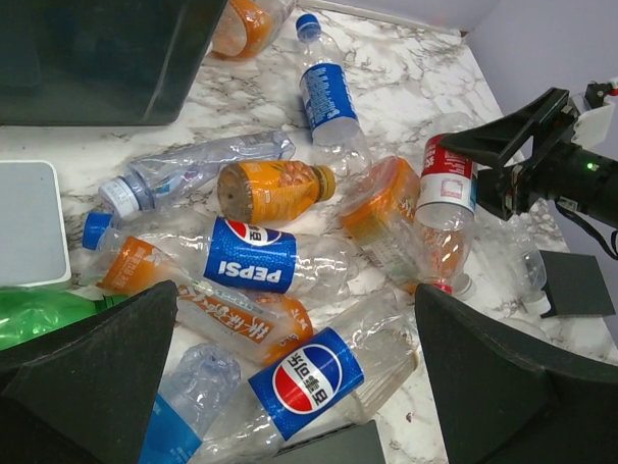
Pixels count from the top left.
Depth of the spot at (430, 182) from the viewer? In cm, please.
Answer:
43.8
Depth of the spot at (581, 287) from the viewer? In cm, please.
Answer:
60.3
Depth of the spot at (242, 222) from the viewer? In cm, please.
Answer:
35.6
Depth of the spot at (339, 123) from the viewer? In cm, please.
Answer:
44.6
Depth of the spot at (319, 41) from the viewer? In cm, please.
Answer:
50.5
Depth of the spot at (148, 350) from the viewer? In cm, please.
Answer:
12.3
